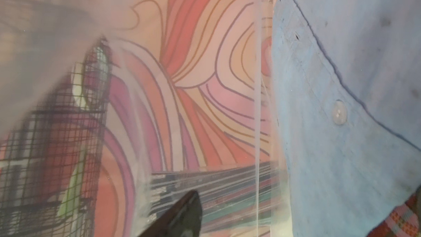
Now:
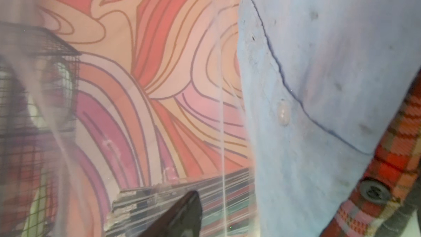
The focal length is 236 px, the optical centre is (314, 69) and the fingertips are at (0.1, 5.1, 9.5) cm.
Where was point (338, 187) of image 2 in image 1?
[398, 189]
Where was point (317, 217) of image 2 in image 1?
[370, 216]
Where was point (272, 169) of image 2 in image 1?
[318, 166]
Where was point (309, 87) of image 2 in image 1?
[375, 91]
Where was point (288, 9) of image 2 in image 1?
[351, 13]
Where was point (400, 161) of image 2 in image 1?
out of view
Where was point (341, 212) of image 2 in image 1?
[393, 213]
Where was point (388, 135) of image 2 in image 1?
out of view
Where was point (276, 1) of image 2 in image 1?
[329, 3]
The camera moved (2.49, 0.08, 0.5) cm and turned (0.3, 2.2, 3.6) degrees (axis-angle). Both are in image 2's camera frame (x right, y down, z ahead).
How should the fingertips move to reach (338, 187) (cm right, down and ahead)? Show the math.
Match in image 1: (398, 189)
Lens distortion: small
Corrected for the turn = (398, 189) rotated by (-0.3, -2.2, -3.6) degrees = (395, 184)
Shift in x = 395 - 338 = 57 px
Pixels from centre = 395 - 314 = 81 px
Depth = (focal length · move right - pixels from centre · move ahead) / shift = (236 · 2.49 - 81 · 0.5) / 57 = (587.64 - 40.5) / 57 = 547.14 / 57 = 9.6 cm
Right of the camera ≈ 1.0 cm
Down from the camera ≈ 4.5 cm
From the fingertips = (right, down, depth) - fingertips = (1.0, 4.5, 9.6) - (0.1, 5.1, 9.5) = (0.9, -0.6, 0.1) cm
If I closed now, would that point be between the fingertips? yes
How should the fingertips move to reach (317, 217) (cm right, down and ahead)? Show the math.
Match in image 1: (370, 216)
Lens distortion: small
Corrected for the turn = (370, 216) rotated by (-0.3, -2.2, -3.6) degrees = (370, 213)
Shift in x = 370 - 317 = 53 px
Pixels from centre = 370 - 314 = 56 px
Depth = (focal length · move right - pixels from centre · move ahead) / shift = (236 · 2.49 - 56 · 0.5) / 53 = (587.64 - 28) / 53 = 559.64 / 53 = 10.6 cm
Right of the camera ≈ 0.1 cm
Down from the camera ≈ 6.2 cm
From the fingertips = (right, down, depth) - fingertips = (0.1, 6.2, 10.6) - (0.1, 5.1, 9.5) = (0.0, 1.1, 1.1) cm
If I closed now, would that point be between the fingertips? maybe
